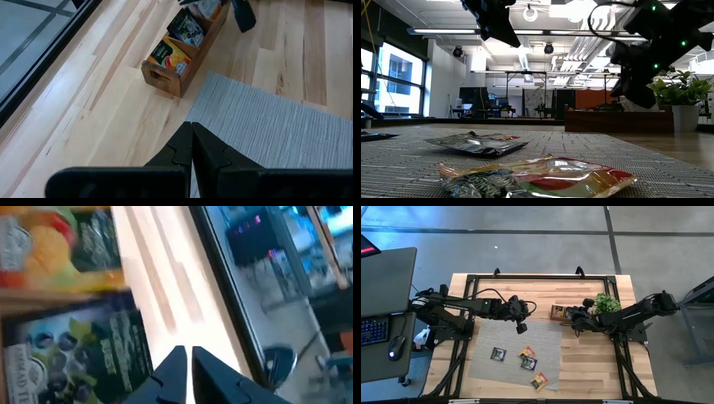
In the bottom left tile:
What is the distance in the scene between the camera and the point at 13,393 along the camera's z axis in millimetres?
106

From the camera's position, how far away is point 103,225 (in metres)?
0.152

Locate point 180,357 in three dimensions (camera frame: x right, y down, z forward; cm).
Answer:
(0.1, 2.0, 9.1)

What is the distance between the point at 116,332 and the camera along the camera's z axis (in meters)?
0.126

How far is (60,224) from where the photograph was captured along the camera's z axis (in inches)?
5.60

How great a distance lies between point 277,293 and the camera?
3142mm

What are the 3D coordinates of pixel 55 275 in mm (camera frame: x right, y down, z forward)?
(-66, -16, 132)

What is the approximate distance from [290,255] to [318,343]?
1955 mm

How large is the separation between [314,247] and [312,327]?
1534 mm

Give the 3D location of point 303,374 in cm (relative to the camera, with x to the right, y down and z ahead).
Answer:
(157.7, 87.4, 304.3)

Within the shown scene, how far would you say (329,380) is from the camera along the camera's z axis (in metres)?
3.032

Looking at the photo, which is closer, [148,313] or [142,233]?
[148,313]

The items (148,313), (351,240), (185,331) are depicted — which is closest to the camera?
(148,313)

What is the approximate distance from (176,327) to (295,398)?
2888 mm

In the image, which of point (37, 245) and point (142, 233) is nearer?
point (37, 245)

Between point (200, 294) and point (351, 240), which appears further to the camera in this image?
point (351, 240)

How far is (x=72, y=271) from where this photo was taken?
13.7 cm

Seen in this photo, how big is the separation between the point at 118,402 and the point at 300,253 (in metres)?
3.343

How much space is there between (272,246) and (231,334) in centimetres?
262.1

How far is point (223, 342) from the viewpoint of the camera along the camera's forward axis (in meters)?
0.322

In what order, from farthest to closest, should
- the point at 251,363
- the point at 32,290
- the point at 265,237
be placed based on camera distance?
the point at 265,237
the point at 251,363
the point at 32,290

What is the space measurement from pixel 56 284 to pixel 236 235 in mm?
3031

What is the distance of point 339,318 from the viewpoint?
372.8 centimetres
